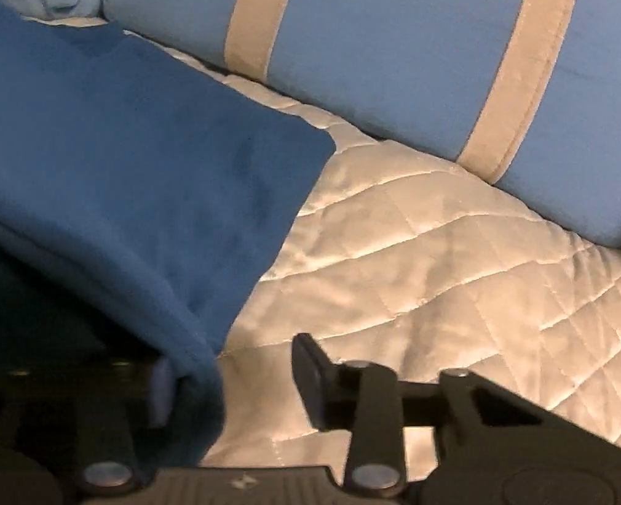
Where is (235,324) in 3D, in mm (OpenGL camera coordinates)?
(-32, -31, -195)

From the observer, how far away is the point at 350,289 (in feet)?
0.786

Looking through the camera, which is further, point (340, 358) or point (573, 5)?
point (573, 5)

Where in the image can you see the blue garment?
(47, 137)

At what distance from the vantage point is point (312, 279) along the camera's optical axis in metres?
0.238

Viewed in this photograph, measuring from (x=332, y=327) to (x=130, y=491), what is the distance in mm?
170

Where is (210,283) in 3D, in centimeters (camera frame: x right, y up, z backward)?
(-4.3, -1.3, -19.3)

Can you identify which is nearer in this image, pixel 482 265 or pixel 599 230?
pixel 482 265

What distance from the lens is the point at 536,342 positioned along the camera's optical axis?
0.248 meters

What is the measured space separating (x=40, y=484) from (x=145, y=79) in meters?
0.282

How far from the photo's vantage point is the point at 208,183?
227 millimetres

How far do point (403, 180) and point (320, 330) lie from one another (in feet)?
0.436

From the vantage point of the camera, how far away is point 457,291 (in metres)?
0.250

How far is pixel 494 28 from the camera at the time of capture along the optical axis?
11.95 inches

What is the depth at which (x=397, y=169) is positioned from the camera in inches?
12.11

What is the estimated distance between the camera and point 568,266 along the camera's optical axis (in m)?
0.325

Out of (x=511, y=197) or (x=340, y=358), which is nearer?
(x=340, y=358)

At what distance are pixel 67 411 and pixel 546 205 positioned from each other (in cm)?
38.6
